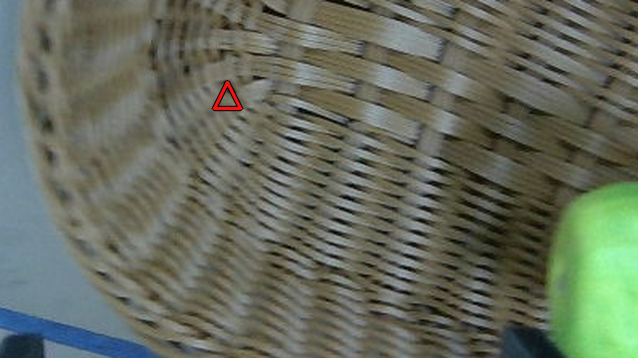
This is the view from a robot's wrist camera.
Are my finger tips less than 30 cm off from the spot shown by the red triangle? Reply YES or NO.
YES
